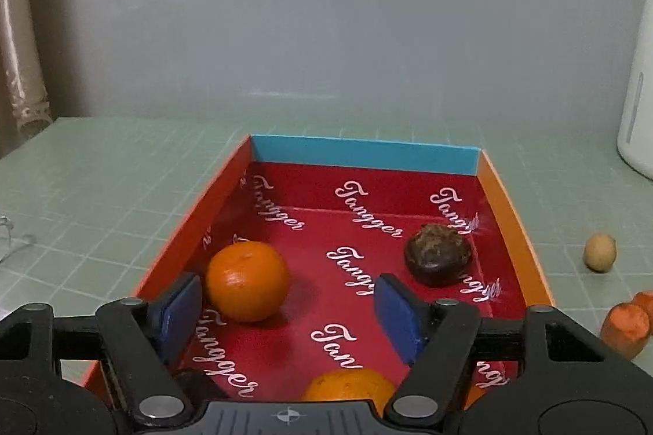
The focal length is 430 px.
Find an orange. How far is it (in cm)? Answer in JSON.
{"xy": [245, 278], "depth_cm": 20.9}
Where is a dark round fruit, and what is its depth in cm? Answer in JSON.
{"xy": [438, 254], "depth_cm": 24.0}
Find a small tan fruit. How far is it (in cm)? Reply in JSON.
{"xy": [599, 254], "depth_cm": 23.3}
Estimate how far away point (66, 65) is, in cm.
58.8
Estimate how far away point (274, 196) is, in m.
0.33
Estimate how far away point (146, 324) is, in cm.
9.8
